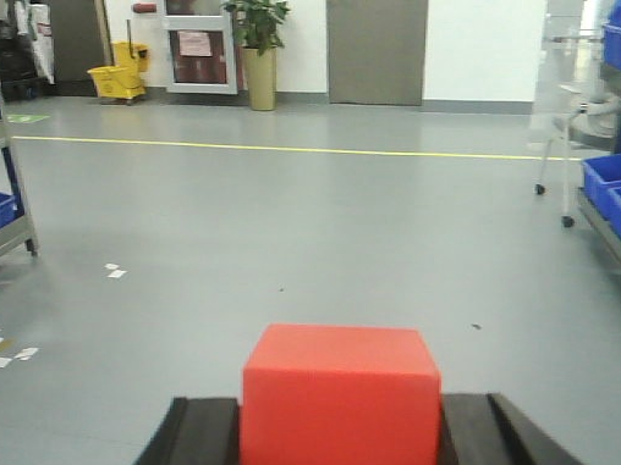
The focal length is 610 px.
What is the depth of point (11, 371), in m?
1.828
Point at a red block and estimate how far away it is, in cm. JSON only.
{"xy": [340, 409], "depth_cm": 10.3}
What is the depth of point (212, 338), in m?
1.976
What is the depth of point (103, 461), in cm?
147.9
